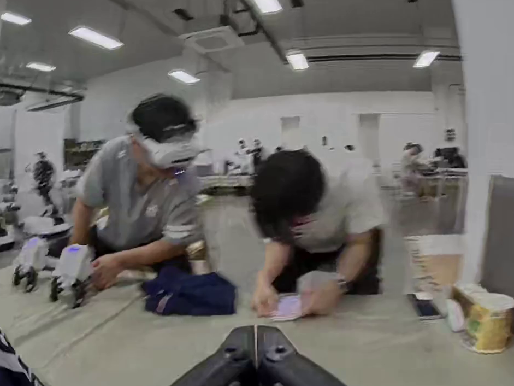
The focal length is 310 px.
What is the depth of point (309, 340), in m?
0.690
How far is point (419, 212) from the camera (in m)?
5.096
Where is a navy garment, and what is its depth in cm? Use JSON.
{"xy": [172, 293], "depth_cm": 84.8}
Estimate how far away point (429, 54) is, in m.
6.549
